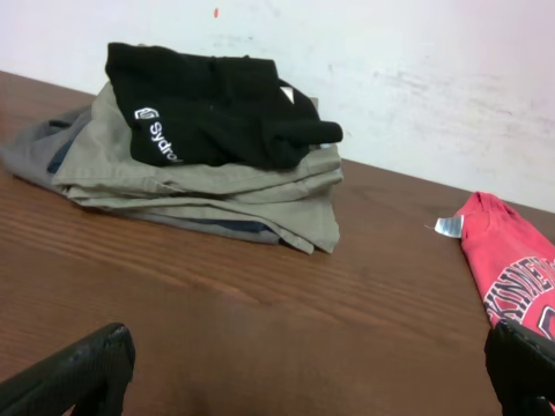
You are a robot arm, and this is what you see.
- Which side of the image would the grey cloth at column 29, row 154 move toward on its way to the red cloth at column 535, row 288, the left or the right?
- right
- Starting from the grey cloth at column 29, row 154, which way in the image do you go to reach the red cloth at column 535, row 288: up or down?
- down
